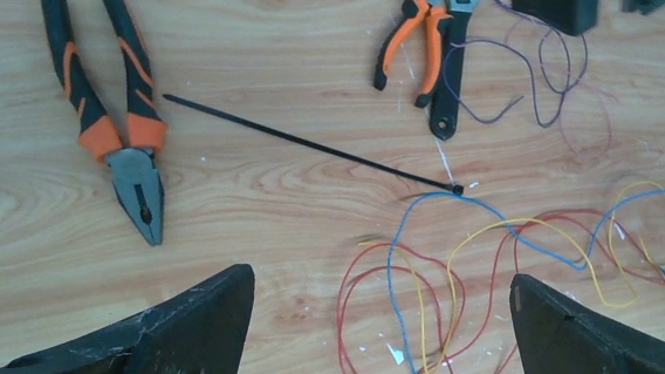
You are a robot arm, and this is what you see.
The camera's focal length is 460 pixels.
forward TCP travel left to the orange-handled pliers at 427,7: 32.5 centimeters
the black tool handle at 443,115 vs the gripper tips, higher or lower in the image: higher
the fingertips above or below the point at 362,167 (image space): below
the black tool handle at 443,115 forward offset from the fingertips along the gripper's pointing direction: 24.8 centimeters
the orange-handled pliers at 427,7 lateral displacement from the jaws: 3.4 centimeters to the right
